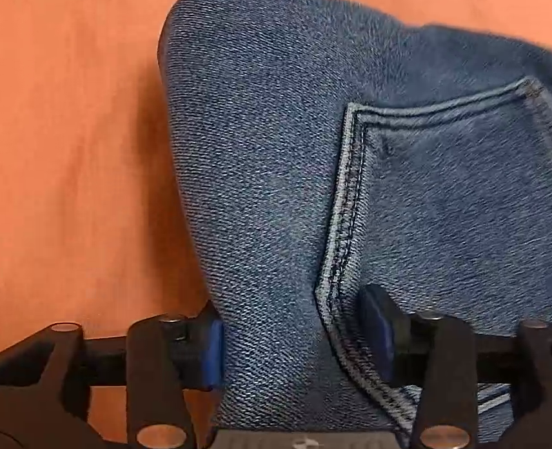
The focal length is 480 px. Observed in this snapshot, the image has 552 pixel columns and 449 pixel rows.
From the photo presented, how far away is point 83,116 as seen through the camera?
0.194 m

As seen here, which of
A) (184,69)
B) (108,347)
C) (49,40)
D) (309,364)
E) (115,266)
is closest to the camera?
(108,347)

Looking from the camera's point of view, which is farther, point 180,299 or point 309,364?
point 180,299

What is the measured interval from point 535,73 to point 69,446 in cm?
21.6

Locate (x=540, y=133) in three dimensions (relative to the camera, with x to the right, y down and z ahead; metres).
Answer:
(0.111, -0.036, 0.176)

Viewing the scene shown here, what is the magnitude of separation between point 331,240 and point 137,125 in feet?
0.355

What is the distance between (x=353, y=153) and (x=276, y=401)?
8.0cm

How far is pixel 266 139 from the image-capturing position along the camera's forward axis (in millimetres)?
141

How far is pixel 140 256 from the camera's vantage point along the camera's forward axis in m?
0.175

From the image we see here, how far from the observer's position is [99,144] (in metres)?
0.190

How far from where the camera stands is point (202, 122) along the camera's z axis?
0.140m

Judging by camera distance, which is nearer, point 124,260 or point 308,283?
point 308,283

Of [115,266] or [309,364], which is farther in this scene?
[115,266]

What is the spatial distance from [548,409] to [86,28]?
24.1 cm

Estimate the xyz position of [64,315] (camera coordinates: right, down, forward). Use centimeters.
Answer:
(-7.5, 3.3, 15.7)

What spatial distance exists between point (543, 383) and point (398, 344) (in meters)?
0.035

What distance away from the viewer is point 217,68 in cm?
14.4

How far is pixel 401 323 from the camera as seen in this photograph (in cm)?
10.5

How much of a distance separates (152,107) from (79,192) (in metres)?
0.053

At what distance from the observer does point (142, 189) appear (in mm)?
187

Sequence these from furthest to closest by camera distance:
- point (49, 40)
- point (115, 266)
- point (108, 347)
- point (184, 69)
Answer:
1. point (49, 40)
2. point (115, 266)
3. point (184, 69)
4. point (108, 347)

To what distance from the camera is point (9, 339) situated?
147mm

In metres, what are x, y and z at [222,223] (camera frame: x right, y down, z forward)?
(-0.015, 0.000, 0.131)
